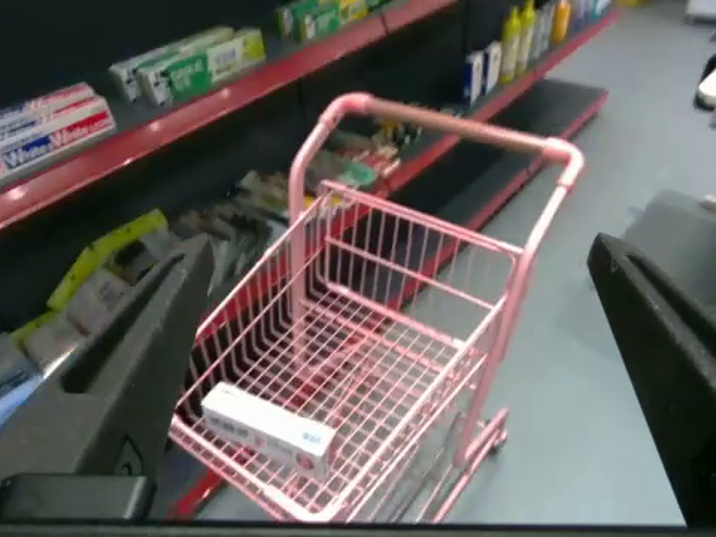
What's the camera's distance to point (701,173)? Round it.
215 cm
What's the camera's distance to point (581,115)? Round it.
231 cm
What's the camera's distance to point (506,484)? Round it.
124 cm
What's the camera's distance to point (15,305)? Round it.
102 cm
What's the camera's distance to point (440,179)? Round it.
188 cm
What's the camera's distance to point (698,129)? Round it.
242 cm
